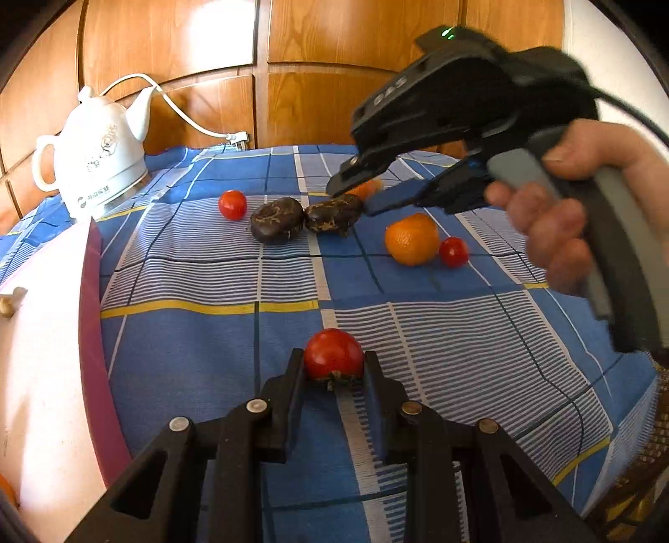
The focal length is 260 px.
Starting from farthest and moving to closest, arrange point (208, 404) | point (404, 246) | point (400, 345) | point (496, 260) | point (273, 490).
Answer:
point (496, 260) > point (404, 246) > point (400, 345) > point (208, 404) > point (273, 490)

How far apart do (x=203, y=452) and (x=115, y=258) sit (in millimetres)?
202

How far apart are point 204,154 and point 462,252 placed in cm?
42.2

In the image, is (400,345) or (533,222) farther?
(400,345)

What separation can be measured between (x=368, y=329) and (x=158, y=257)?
0.538 ft

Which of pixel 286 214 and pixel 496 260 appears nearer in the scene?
pixel 286 214

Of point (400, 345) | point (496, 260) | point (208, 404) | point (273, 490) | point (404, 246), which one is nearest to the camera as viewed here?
point (273, 490)

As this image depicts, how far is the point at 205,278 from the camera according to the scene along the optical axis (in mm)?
157

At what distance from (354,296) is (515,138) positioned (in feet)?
0.421

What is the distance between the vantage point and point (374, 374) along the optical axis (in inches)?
3.92

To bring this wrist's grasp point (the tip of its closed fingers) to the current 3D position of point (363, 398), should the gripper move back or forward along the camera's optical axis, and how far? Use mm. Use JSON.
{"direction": "back", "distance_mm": 23}

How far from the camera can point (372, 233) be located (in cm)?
21.7

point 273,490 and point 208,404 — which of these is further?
point 208,404

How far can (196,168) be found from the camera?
0.306 meters

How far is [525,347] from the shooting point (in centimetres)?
13.7

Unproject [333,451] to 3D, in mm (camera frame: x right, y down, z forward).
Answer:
(0, 65, 90)

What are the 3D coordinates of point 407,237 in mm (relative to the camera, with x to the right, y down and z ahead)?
(52, -37, 170)

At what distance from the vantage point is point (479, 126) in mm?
88

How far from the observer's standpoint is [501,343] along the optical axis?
140 mm

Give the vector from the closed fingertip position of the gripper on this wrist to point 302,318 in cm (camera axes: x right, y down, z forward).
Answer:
(-1.7, -2.0, 1.3)

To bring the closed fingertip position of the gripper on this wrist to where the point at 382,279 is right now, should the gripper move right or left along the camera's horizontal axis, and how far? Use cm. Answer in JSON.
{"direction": "right", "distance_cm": 3.5}

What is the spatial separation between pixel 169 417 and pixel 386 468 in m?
0.098

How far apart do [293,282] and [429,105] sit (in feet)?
0.425

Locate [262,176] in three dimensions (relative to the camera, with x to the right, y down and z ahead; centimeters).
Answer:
(-8.7, -14.3, 28.9)

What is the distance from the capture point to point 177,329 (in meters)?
0.124

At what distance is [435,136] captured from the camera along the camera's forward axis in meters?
0.104

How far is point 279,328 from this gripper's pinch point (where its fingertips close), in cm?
3.2
